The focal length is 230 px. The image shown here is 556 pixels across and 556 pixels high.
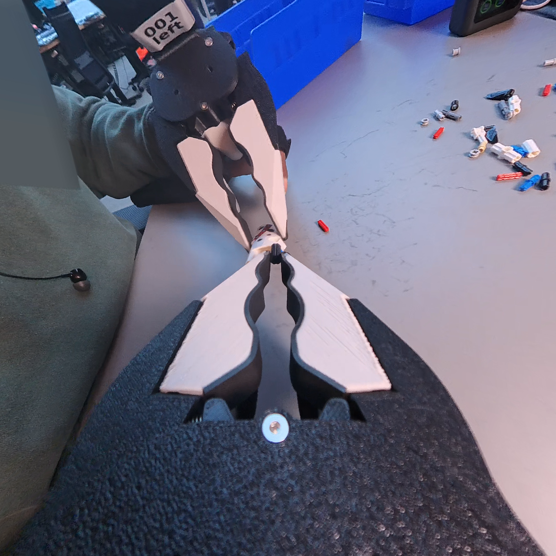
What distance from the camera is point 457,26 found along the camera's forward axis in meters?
0.341

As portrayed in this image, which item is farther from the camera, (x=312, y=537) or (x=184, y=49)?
(x=184, y=49)

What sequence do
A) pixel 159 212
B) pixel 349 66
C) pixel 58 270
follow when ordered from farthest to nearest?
pixel 349 66, pixel 159 212, pixel 58 270

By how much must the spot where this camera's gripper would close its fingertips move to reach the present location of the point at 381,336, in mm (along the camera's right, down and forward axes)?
(35, 34, -73)

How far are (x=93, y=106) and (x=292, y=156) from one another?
0.902 feet

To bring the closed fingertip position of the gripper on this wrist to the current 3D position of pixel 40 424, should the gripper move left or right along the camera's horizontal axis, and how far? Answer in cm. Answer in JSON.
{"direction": "left", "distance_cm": 16.3}

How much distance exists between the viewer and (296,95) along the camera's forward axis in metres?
0.403

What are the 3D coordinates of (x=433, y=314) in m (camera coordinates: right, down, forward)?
(0.106, 0.025, 0.160)

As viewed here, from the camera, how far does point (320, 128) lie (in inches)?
12.81

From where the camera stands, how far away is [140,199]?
355mm

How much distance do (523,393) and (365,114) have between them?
0.338 meters

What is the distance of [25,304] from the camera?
176mm

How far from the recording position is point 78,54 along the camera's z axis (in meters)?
2.510

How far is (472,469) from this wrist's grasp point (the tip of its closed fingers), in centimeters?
12.4

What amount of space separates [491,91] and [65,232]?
0.477 meters

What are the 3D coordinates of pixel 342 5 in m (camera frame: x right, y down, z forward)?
(0.104, -0.439, 0.377)

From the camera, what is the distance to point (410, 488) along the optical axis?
4.3 centimetres

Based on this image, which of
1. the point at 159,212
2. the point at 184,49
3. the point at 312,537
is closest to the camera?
the point at 312,537

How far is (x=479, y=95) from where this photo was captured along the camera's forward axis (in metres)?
0.266

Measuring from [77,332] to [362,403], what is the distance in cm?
23.4

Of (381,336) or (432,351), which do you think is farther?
(432,351)

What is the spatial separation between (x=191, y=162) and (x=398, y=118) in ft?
0.857

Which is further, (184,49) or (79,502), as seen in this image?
(184,49)

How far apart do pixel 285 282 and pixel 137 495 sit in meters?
0.099

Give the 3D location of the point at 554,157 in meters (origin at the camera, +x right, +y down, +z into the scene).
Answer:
(0.232, -0.101, 0.196)

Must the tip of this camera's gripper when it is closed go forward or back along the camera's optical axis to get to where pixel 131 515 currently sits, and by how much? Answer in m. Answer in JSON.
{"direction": "back", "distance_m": 0.113}

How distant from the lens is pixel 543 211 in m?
0.175
